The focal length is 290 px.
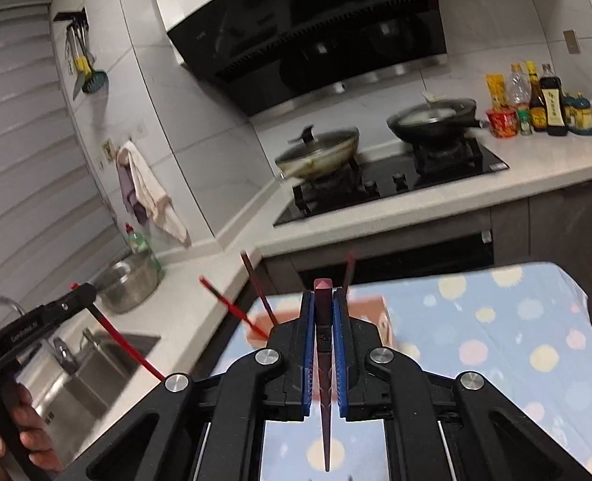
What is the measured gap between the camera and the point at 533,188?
0.546m

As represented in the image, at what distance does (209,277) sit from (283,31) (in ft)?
2.607

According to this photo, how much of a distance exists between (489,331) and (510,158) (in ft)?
2.042

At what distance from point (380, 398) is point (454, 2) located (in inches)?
53.35

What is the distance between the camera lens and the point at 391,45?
853 mm

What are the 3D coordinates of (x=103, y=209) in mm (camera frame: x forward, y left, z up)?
(1008, 796, 117)

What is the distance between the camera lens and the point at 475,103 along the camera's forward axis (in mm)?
729

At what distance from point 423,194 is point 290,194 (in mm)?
620

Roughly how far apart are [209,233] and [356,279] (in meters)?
0.492

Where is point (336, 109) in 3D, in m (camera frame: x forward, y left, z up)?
(1.153, -0.166, 0.560)

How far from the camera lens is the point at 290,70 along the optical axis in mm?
993

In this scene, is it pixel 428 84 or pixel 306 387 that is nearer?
pixel 306 387

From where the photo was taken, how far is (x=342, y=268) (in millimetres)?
847

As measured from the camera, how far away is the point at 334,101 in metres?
1.137

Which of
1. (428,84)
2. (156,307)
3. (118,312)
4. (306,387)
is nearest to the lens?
(306,387)

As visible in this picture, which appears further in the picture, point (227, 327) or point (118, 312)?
point (118, 312)

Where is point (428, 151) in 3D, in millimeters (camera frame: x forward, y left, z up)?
(875, -440, 299)

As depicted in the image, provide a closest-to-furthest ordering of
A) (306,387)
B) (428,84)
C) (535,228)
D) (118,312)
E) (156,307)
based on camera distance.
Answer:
(306,387)
(535,228)
(156,307)
(118,312)
(428,84)

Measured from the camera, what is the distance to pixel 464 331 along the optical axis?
1.281 feet

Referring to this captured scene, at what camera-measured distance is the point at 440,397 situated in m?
0.061

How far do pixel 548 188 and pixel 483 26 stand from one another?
79.1cm

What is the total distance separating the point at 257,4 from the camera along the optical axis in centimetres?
67.8
